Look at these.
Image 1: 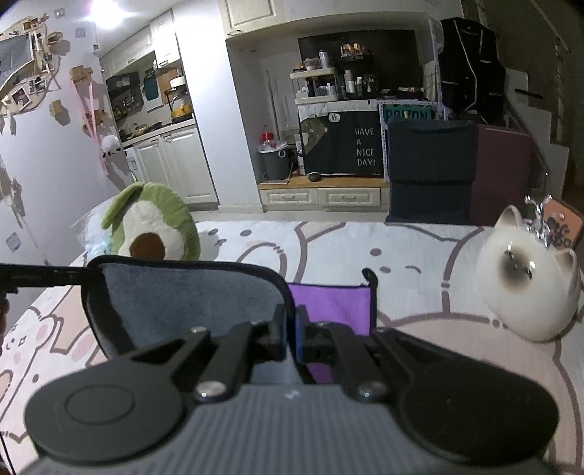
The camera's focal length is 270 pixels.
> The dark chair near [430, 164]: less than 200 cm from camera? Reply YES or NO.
YES
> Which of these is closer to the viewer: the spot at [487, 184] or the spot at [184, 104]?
the spot at [487, 184]
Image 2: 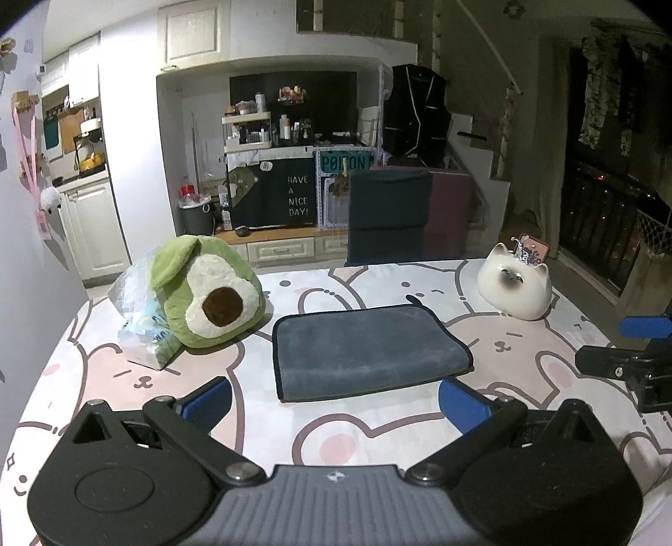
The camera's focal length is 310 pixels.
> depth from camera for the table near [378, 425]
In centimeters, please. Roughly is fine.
39 cm
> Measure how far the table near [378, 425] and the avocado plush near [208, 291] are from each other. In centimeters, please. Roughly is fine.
33 cm
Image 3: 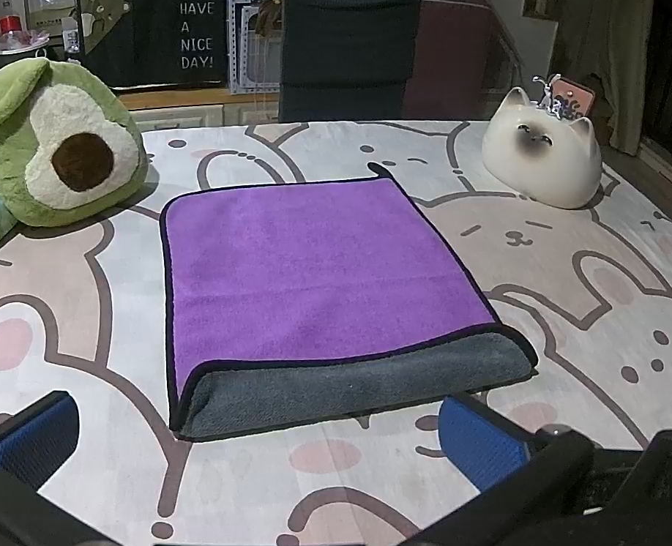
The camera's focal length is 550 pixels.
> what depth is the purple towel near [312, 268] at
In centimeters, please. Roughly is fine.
53 cm
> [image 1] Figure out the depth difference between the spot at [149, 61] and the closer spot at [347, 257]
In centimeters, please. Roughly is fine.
161 cm
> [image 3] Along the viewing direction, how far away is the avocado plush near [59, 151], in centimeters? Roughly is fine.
50 cm
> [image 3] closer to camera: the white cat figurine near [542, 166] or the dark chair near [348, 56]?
the white cat figurine
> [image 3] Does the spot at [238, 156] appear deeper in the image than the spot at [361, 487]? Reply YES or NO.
YES
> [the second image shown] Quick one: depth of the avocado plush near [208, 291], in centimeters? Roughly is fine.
48 cm
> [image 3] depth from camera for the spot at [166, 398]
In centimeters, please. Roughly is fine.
39 cm
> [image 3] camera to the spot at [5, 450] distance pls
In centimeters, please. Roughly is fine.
9 cm
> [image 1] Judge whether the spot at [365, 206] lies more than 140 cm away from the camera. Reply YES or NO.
YES
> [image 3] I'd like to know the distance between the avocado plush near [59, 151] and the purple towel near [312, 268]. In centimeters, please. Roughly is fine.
29 cm
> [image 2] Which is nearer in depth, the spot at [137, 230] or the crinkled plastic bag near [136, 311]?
the crinkled plastic bag near [136, 311]
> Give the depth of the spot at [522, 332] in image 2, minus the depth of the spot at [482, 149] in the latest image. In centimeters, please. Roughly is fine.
-21 cm
